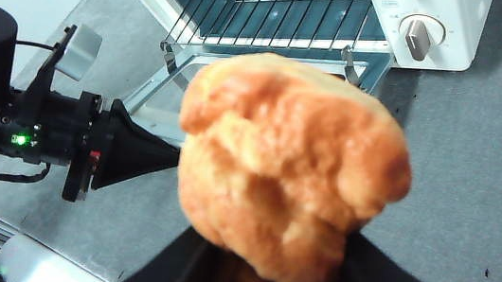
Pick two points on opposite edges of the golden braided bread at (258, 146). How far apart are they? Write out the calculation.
Real size: about 4.5 cm
Edge pixels: (185, 95), (366, 221)
Size in pixels = sqrt((366 - 185)^2 + (221 - 95)^2) = 221 px
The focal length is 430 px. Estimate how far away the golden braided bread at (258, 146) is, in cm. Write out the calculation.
Distance from the camera = focal length * real size / size in pixels = 430 * 4.5 / 221 = 8.8 cm
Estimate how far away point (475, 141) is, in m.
0.363
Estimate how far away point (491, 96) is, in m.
0.379
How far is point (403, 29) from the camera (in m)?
0.361
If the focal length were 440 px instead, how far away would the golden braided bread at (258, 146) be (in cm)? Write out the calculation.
Distance from the camera = focal length * real size / size in pixels = 440 * 4.5 / 221 = 9.0 cm
